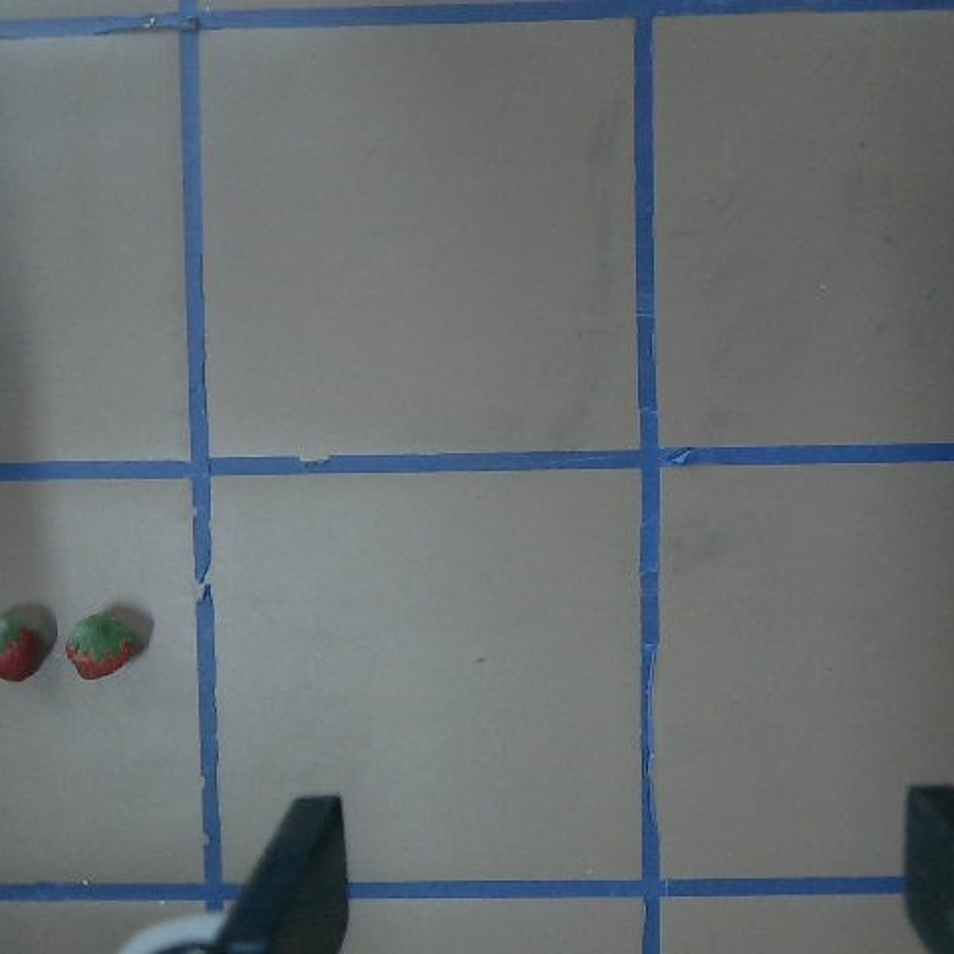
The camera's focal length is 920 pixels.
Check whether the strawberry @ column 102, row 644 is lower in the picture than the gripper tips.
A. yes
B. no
B
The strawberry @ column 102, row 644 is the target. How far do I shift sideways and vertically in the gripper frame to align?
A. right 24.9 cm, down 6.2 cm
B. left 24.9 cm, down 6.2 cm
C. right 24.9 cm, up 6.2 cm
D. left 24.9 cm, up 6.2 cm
B
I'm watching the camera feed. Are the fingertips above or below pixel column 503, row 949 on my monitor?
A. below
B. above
B
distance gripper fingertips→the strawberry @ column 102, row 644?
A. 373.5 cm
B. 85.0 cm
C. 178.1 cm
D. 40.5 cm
D
